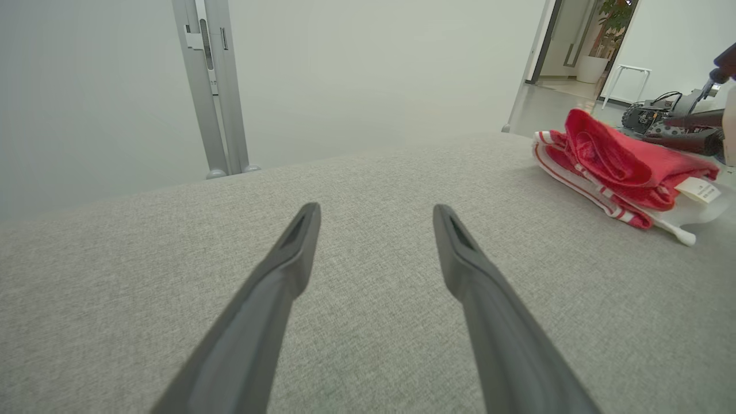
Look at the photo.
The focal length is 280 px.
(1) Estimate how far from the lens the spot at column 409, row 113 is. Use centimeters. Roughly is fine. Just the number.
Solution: 79
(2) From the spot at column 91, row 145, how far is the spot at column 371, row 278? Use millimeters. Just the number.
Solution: 562
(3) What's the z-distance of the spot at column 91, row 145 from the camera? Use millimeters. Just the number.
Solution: 456
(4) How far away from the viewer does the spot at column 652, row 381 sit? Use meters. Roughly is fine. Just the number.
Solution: 0.15
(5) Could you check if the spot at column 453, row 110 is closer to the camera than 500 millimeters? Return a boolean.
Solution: false
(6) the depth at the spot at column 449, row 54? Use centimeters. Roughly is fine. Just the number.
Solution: 77
